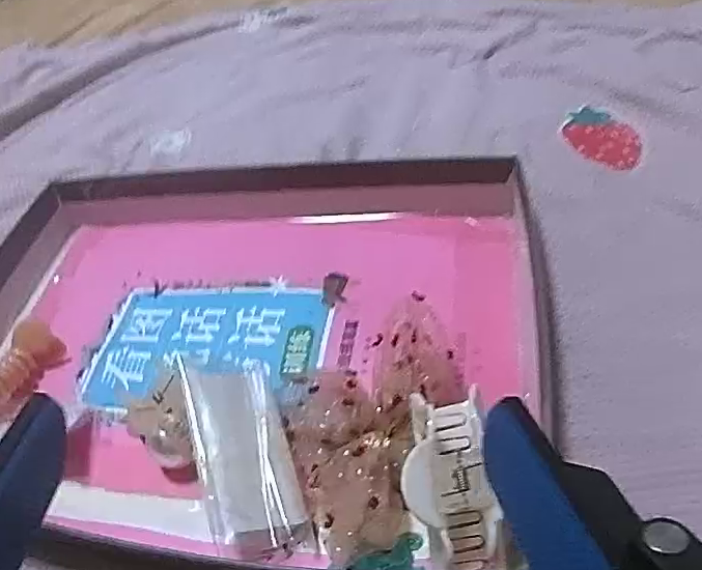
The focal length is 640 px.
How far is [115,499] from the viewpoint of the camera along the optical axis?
26.1 centimetres

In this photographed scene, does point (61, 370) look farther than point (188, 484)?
Yes

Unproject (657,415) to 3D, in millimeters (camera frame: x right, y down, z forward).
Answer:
(135, 58, 251)

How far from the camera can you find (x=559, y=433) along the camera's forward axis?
0.837ft

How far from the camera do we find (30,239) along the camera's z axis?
0.374 meters

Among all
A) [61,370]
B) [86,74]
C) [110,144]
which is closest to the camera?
[61,370]

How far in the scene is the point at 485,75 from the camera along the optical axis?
18.58 inches

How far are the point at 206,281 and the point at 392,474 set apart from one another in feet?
0.572

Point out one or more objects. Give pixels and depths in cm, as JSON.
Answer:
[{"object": "shallow pink-lined tray", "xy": [535, 285], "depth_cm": 28.2}]

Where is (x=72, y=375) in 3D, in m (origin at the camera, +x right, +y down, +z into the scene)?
(-0.147, 0.050, 0.315)

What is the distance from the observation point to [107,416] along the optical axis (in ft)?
0.966

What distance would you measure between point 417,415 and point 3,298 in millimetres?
265

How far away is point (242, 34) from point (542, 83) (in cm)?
29.9

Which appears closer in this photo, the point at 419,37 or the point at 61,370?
the point at 61,370

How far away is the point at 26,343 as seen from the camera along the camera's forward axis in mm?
309

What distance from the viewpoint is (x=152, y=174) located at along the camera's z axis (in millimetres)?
383

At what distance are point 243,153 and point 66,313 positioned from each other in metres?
0.167

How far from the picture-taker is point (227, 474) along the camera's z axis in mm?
234
